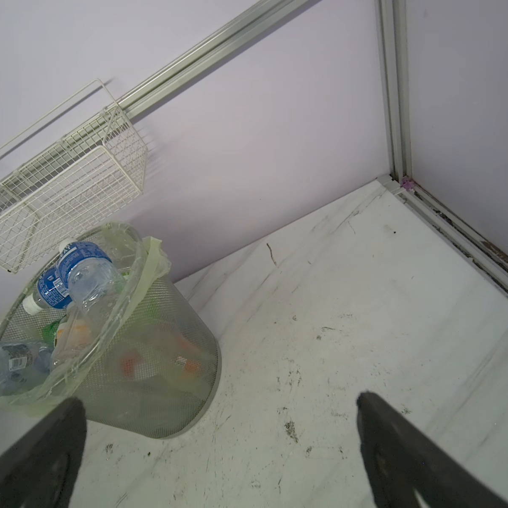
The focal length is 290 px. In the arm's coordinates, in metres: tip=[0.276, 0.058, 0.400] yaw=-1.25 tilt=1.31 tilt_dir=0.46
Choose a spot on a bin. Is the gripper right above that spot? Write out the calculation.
Bin: pixel (167, 352)
Spot straight below the gripper: below the picture
Gap right in the picture ≈ -0.191 m
Gap up in the picture ≈ 0.160 m
Picture right, in the arm's axes = (cos(yaw), sin(yaw)) = (cos(-1.25), sin(-1.25)) = (0.315, -0.949)
Picture up, in the arm's axes = (-sin(yaw), cos(yaw)) = (0.949, 0.315)
Move = gap right × picture right + gap up × picture up = -0.191 × (0.315, -0.949) + 0.160 × (0.949, 0.315) = (0.092, 0.232) m
New position = tip + move = (0.276, 0.058) + (0.092, 0.232) = (0.368, 0.290) m
Length of the move = √(0.092² + 0.232²) = 0.250 m
Lined up (within 0.02 m)? 0.250 ≥ 0.02, so no
